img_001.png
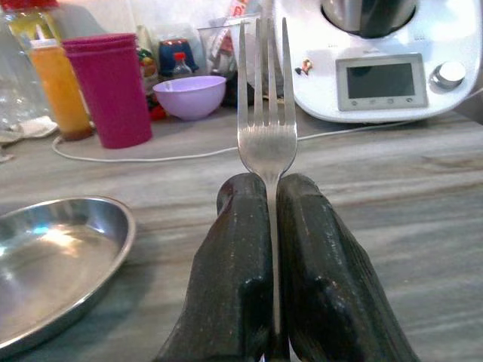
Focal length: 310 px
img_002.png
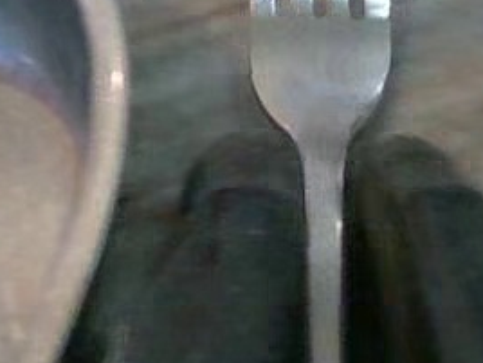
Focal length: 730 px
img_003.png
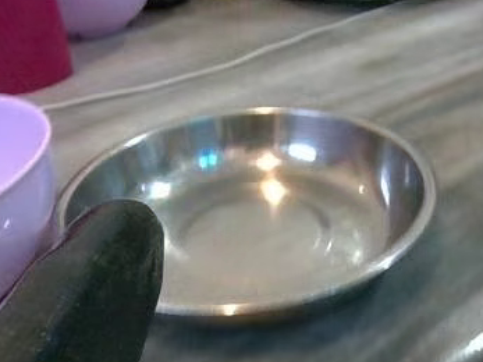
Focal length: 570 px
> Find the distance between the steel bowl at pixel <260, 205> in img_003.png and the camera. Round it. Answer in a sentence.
That's 11 inches.
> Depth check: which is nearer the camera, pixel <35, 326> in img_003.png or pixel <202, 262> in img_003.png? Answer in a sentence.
Pretty sure it's pixel <35, 326> in img_003.png.
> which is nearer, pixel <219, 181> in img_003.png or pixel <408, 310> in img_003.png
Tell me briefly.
Pixel <408, 310> in img_003.png, I think.
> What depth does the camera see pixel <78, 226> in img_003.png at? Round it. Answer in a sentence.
The depth is 4 inches.
